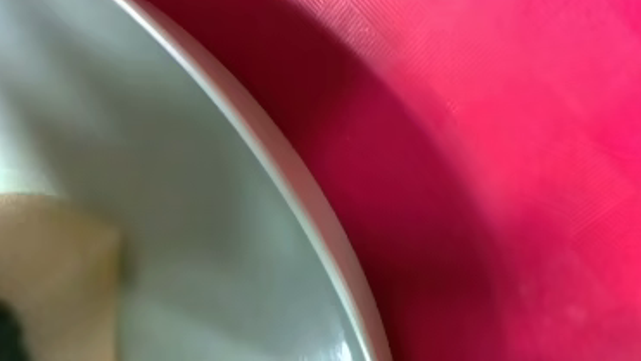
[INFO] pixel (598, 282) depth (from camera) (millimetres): 78
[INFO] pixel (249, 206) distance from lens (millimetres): 101
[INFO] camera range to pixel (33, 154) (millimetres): 125
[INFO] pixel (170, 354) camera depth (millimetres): 121
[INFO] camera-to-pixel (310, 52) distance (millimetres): 91
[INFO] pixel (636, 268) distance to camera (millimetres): 75
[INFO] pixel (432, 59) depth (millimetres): 82
